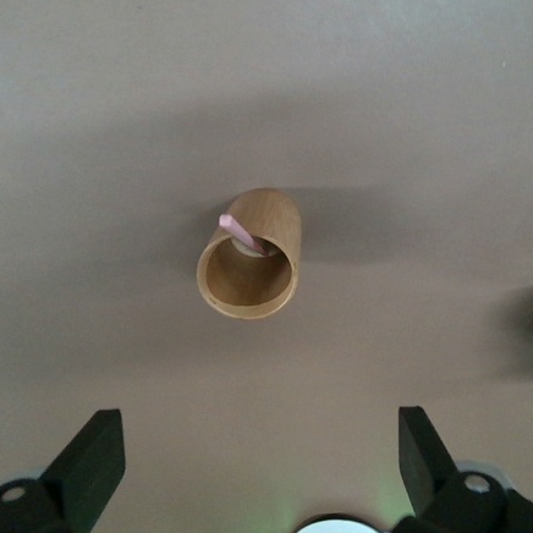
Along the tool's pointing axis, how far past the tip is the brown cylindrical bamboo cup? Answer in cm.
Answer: Around 30.0 centimetres.
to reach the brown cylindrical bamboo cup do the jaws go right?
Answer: No.
